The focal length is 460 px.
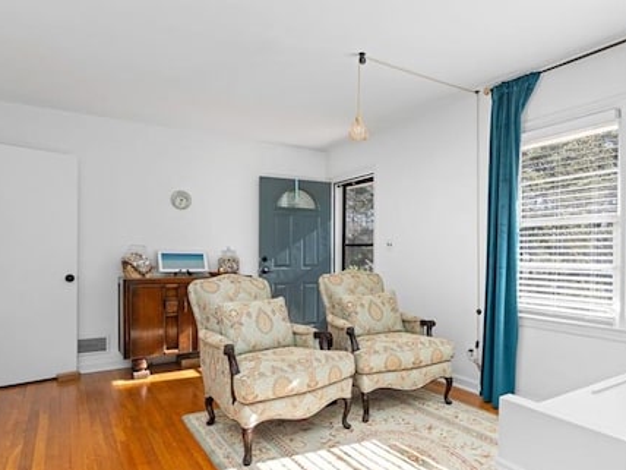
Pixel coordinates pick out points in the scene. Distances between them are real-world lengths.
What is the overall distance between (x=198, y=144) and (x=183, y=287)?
1.69 m

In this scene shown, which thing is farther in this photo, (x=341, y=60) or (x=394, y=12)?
(x=341, y=60)

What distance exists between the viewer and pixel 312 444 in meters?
2.77

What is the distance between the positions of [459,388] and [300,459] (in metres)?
1.82

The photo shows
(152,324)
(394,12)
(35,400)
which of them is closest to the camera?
(394,12)

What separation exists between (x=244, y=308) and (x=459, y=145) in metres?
2.32

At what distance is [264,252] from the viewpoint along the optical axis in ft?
18.3

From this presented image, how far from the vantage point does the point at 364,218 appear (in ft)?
18.6

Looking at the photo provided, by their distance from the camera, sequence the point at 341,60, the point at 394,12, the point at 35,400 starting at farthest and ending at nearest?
the point at 35,400 → the point at 341,60 → the point at 394,12

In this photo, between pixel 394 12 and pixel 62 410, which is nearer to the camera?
pixel 394 12

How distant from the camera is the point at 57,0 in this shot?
2.72 metres

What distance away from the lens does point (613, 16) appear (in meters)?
2.47

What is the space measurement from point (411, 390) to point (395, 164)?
92.5 inches

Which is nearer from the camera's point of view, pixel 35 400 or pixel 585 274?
pixel 585 274

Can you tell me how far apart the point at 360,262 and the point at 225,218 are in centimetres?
170

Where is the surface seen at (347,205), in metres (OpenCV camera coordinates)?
(0.48, -0.38, 6.03)

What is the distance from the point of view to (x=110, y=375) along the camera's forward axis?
4637mm

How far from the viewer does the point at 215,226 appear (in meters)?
5.45

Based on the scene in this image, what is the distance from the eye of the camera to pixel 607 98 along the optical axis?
281cm

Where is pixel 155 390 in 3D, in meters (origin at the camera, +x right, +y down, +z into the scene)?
(-1.34, 1.36, 4.10)

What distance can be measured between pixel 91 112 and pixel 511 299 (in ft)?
14.0

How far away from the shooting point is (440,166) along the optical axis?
13.7 feet

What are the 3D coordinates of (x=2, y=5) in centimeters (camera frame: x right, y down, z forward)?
(-170, -127, 281)
